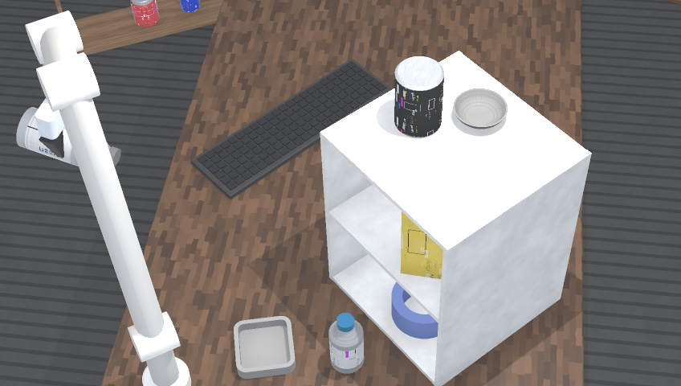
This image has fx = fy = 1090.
> quick check: the bowl at (480, 108) or the keyboard at (287, 129) closer to cam?
bowl
> I'd like the distance from the camera to pixel (380, 83). Report lengths in feet. Digits only.
7.6
> How far off is the can at (418, 96) from whoever took this picture? Report lengths in feet. Digits only.
5.3
